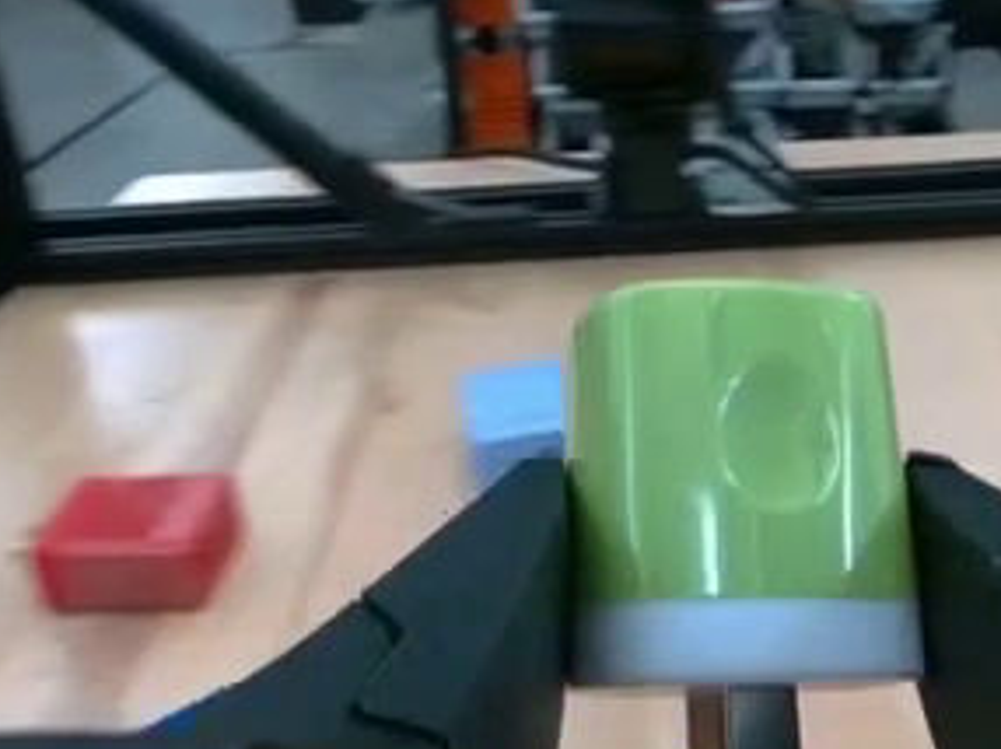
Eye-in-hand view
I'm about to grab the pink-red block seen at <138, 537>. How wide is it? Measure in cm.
Somewhere near 4.6 centimeters.
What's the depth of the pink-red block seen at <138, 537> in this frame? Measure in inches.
It's roughly 14.6 inches from the lens.
